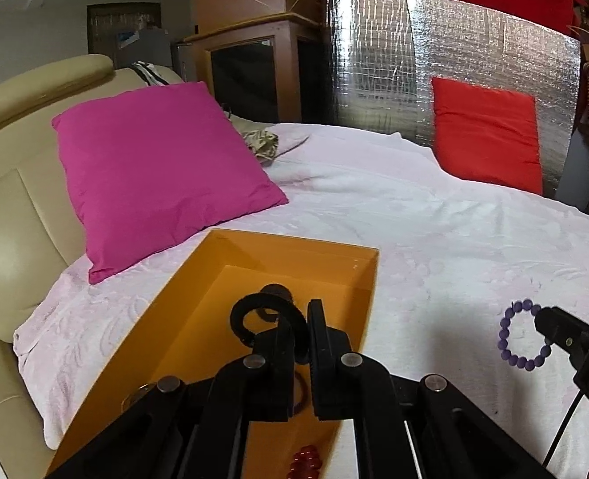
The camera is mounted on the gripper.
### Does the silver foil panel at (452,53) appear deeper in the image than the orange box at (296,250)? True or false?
True.

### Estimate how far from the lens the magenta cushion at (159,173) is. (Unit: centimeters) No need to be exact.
Approx. 40 cm.

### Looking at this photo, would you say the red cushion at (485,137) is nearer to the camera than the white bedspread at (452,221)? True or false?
False.

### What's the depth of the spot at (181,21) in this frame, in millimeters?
Approx. 3510 mm.

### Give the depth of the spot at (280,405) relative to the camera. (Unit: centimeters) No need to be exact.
Approx. 6 cm.

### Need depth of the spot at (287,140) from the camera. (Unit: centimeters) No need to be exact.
Approx. 62 cm.

